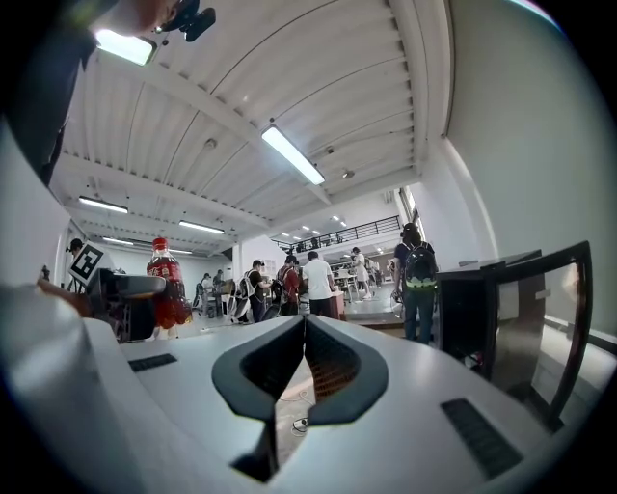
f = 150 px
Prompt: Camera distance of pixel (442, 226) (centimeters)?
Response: Somewhere near 193.5 centimeters.

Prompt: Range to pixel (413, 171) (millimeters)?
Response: It's roughly 2283 millimeters from the lens.

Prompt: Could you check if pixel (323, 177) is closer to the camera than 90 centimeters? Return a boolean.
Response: False

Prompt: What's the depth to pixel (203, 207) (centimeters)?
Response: Close to 258.4 centimeters.

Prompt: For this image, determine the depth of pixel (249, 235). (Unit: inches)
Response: The depth is 171.8 inches.

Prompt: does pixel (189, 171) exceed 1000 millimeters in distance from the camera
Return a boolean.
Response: True

